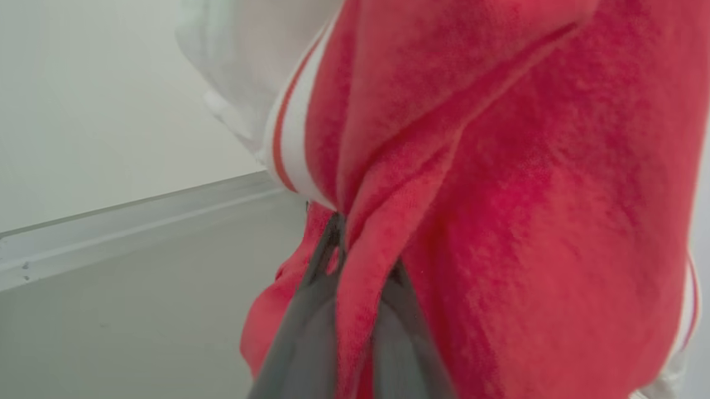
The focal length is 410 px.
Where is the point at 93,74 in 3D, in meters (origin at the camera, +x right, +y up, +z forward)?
(-0.329, 0.157, 0.501)

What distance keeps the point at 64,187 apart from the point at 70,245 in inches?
4.00

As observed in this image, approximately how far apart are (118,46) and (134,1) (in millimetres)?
59

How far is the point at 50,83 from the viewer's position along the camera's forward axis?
482 mm

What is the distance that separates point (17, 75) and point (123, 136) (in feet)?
0.423

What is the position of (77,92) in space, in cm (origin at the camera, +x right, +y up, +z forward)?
(-34.8, 13.5, 50.0)

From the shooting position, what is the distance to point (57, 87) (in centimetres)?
48.7

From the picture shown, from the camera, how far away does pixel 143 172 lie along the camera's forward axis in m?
0.548

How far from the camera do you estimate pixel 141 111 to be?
1.752 ft

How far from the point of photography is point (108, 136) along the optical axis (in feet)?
1.749

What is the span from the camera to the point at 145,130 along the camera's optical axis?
0.540 metres

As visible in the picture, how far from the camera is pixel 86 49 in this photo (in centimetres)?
48.6

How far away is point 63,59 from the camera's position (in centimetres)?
47.7

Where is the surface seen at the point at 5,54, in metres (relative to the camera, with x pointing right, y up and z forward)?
(-0.395, 0.164, 0.443)

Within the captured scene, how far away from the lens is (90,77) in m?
0.501
